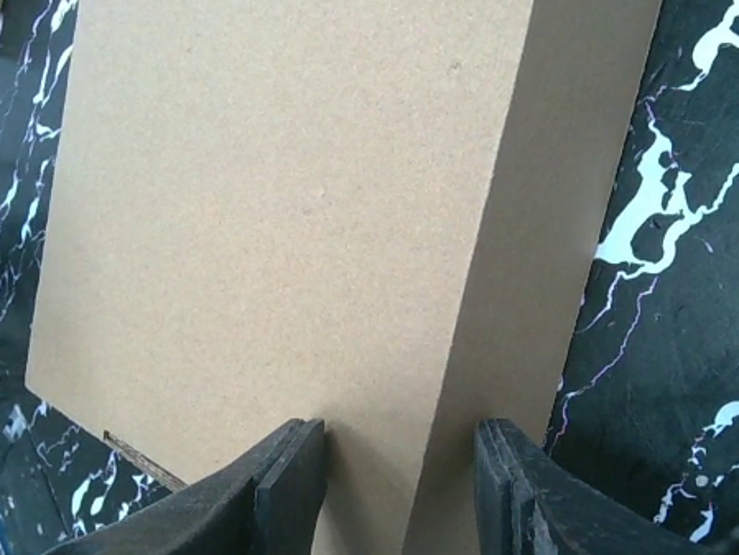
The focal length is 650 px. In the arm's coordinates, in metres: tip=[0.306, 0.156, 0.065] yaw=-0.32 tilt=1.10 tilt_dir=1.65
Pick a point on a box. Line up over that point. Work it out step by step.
Box: at (336, 170)
Going straight down, the gripper lands at: (395, 431)
Offset right in the picture ~ -0.008 m
Offset up in the picture ~ 0.059 m
Picture right, in the arm's axes = (cos(yaw), sin(yaw)) = (cos(-0.32), sin(-0.32)) = (0.949, -0.315)
Picture up, in the arm's axes = (-sin(yaw), cos(yaw)) = (0.315, 0.949)
Move = offset right * picture right + offset up * picture up = -0.008 * (0.949, -0.315) + 0.059 * (0.315, 0.949) = (0.011, 0.059) m
Target = tip + move = (0.306, 0.156) + (0.011, 0.059) = (0.317, 0.215) m
Distance to move = sqrt(0.011**2 + 0.059**2) = 0.060 m
Already lined up (within 0.02 m)? 0.060 >= 0.02, so no
